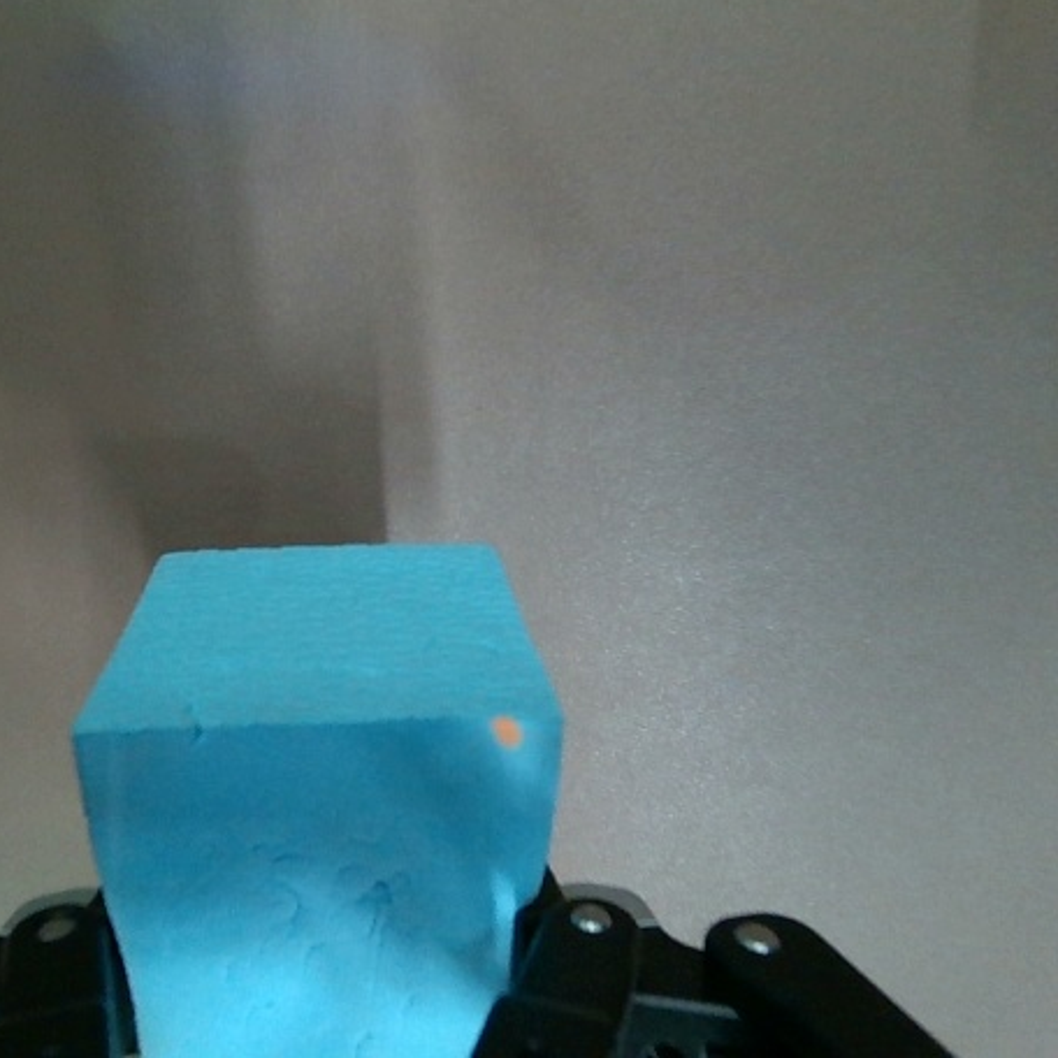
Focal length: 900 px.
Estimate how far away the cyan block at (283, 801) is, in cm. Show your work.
Physical span ≈ 5.7 cm
Endpoints: (84, 801), (553, 801)
Span in the image = 553 - 84 = 469 px
Distance from the camera = focal length * physical span / span in the image = 900 * 5.7 / 469 = 10.9 cm
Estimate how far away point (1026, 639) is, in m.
0.24
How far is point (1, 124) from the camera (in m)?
0.21
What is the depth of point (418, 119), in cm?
21.0
